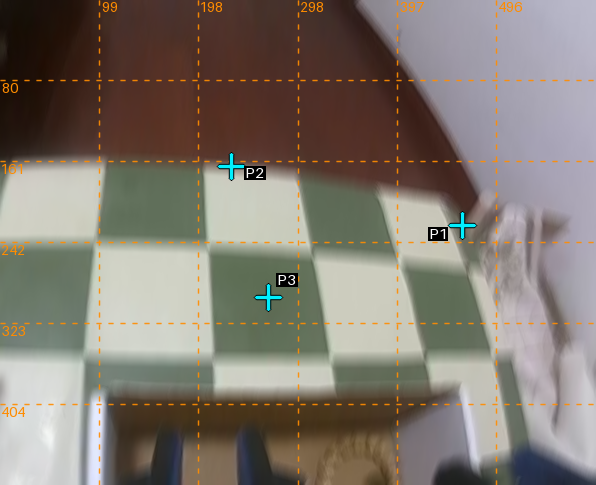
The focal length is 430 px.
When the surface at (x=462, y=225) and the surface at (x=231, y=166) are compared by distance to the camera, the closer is the surface at (x=462, y=225).
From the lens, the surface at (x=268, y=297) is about 279 mm away.
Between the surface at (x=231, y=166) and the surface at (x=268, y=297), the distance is 756 mm.
